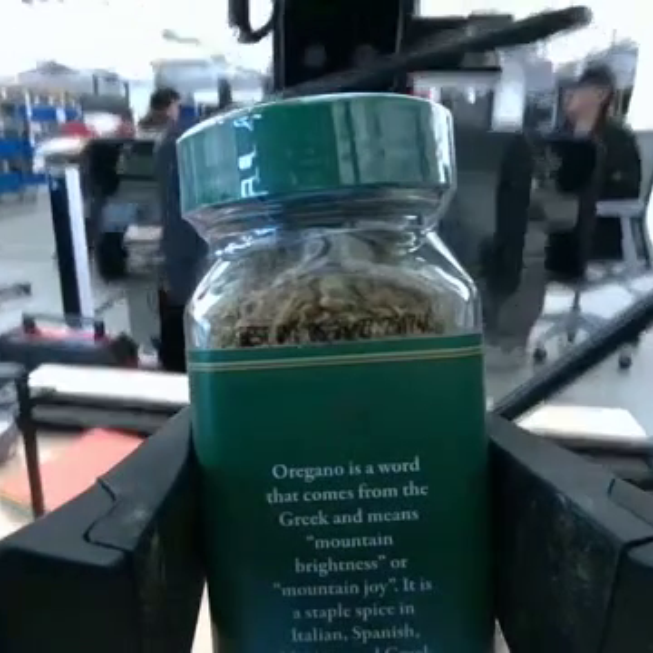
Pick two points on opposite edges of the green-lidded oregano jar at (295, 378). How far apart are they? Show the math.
Actual size ≈ 4.2 cm
Endpoints: (189, 384), (483, 368)
Size in the image = sqrt((483 - 189)^2 + (384 - 368)^2) = 294 px
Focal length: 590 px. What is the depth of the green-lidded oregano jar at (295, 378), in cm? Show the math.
Depth = focal length * actual size / size in the image = 590 * 4.2 / 294 = 8.4 cm
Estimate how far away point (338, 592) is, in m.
0.081
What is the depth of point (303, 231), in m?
0.083
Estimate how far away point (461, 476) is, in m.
0.082
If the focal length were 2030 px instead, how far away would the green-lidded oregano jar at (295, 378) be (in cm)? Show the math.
Depth = focal length * actual size / size in the image = 2030 * 4.2 / 294 = 29.0 cm
